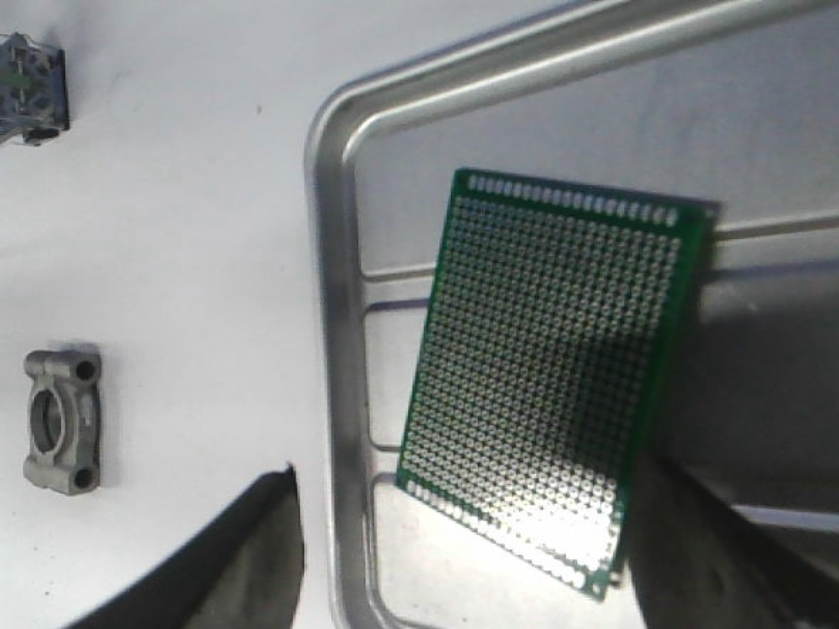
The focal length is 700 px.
<question>Which way, up or down in its own camera frame, should the end effector shift to point directly at the thin green circuit board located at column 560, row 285?</question>
<answer>up</answer>
<question>Up or down in my own frame, to aim at the shallow silver-grey metal tray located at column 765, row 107?</question>
<answer>up</answer>
<question>Determine the left-right offset of the shallow silver-grey metal tray from the fingertips. Give it in mm. Just the number. Count right as positive.</question>
<answer>53</answer>
<question>How much more forward travel do the fingers need to be level with the shallow silver-grey metal tray (mm)? Just the number.</question>
<answer>34</answer>
<question>How much do the fingers need to go left or right to get in line with the thin green circuit board (mm)? Just the number. Use signs: + is right.</question>
<answer>20</answer>
<question>How much approach distance remains between the fingertips and the thin green circuit board (mm)? Just the number.</question>
<answer>45</answer>
